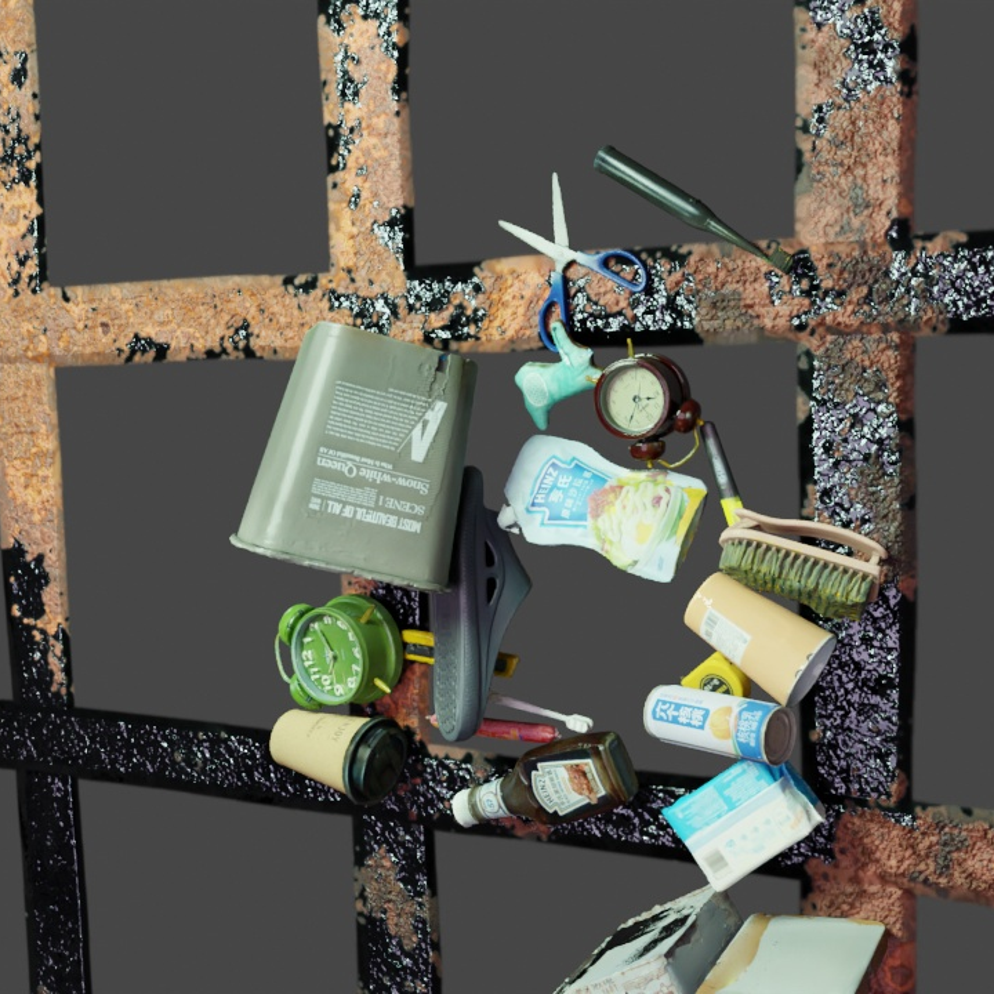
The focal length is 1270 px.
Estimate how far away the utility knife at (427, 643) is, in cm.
130.3
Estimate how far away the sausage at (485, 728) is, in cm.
129.1
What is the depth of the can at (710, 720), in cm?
113.8
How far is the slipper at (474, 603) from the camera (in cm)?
124.9
